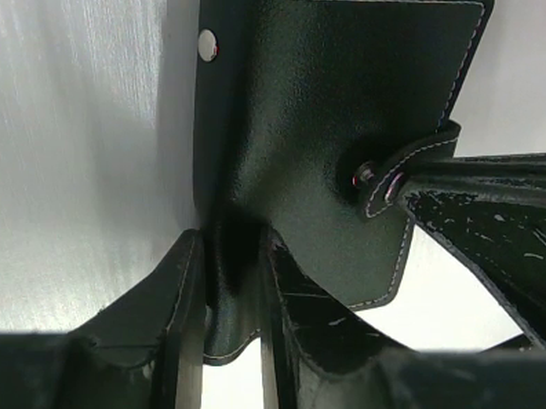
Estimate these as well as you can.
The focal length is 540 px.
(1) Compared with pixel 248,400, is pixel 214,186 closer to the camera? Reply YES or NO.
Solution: YES
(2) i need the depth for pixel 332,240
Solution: 15.7 centimeters
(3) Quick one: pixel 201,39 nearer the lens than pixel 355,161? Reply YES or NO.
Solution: YES
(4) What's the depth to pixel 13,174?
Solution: 11.8 centimeters
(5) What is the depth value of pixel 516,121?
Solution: 19.8 centimeters
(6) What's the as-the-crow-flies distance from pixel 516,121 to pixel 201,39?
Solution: 13.1 centimeters
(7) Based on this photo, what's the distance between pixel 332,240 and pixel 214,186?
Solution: 4.4 centimeters
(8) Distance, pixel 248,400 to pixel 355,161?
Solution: 10.7 centimeters
